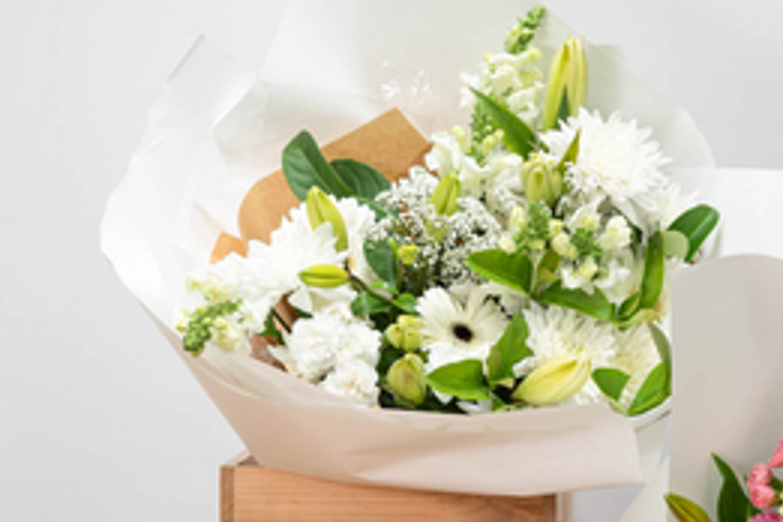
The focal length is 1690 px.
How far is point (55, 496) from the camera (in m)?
1.685
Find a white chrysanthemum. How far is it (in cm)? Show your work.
Pixel: (613, 163)
Edges: (562, 124), (655, 199)
Size in the image = sqrt((655 - 562)**2 + (199 - 124)**2) = 119 px
True size ~ 9.3 cm
Depth = focal length * true size / size in the image = 1690 * 9.3 / 119 = 132.1 cm
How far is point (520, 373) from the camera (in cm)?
128.7
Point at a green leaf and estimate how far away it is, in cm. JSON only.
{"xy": [730, 502], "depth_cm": 125.1}
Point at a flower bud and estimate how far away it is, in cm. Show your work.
Pixel: (565, 85)
Edges: (547, 130), (577, 40)
Size in the image = sqrt((577 - 547)**2 + (130 - 40)**2) = 95 px
True size ~ 7.7 cm
Depth = focal length * true size / size in the image = 1690 * 7.7 / 95 = 137.0 cm
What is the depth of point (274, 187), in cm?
139.5
